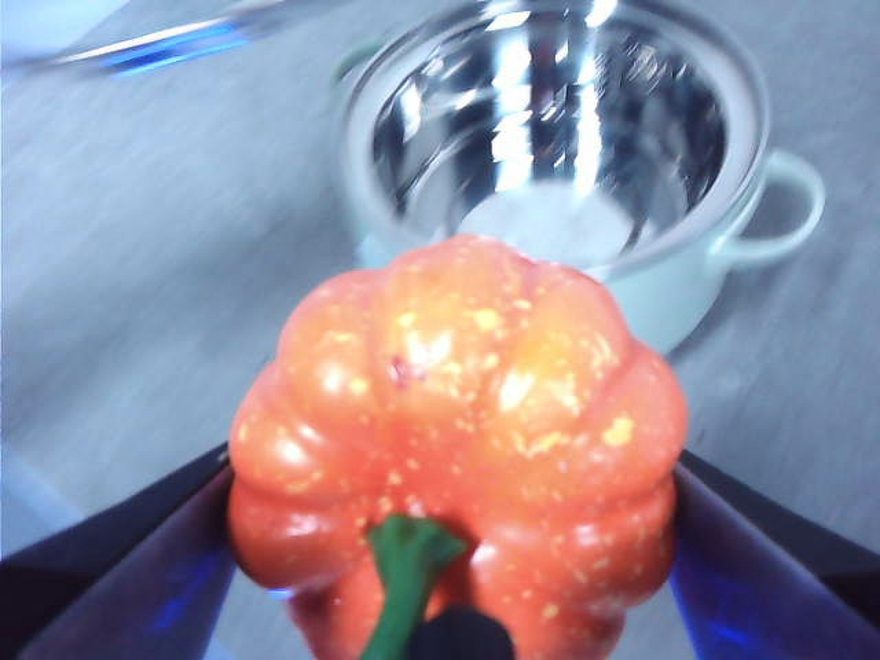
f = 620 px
Do we move right or left to line up with the shiny metal inner bowl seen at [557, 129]? Reply in plain English.

It's right for the shiny metal inner bowl.

Project the fingertip-to-shiny metal inner bowl vector onto the approach axis: how long is it? Reply in plain English.

About 36.9 cm, forward only.

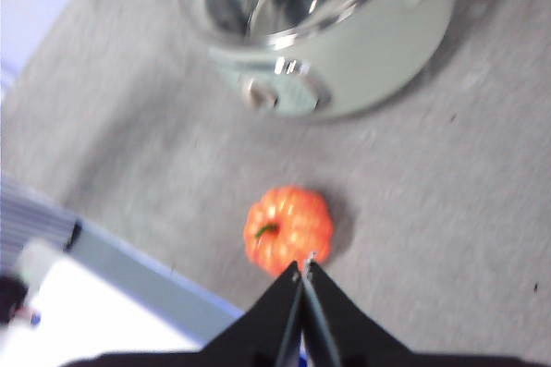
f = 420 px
Do we move right or left to line up with the pot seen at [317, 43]? Reply in plain English.

It's right for the pot.

Project the fingertip-to-shiny metal inner bowl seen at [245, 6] vector onto the approach axis: how long is it? Reply in plain English.

About 40.0 cm, forward only.

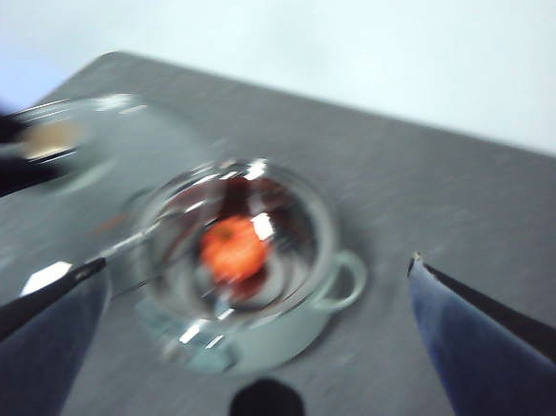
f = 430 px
Project the fingertip-to-pot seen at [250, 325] vector onto the approach axis: how long is it? Reply in plain English.

About 21.7 cm, forward only.

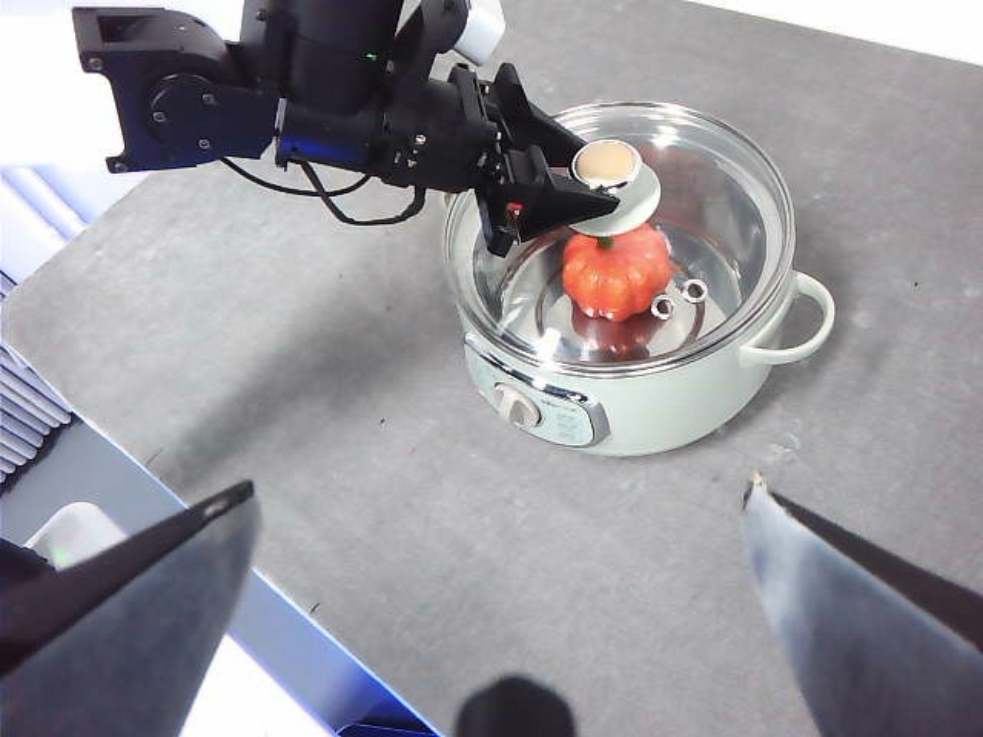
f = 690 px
Project the fingertip-to-pot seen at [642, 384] vector onto the approach axis: how long is it? Reply in plain English.

About 28.2 cm, forward only.

